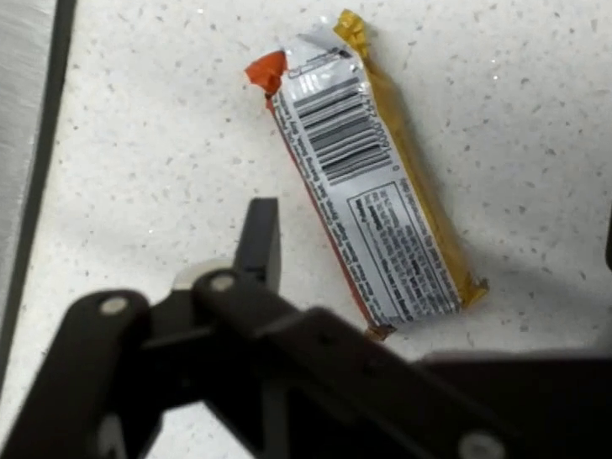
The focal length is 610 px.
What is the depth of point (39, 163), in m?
0.26
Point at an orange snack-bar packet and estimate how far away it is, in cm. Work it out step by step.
Position in the image: (329, 91)
Edges: (299, 35), (432, 314)
Apparent size = sqrt((432 - 299)**2 + (314 - 35)**2) = 309 px
True size ~ 11.1 cm
Distance from the camera = focal length * true size / apparent size = 610 * 11.1 / 309 = 21.9 cm
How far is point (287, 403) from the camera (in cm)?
9.2
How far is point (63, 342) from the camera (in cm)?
9.7
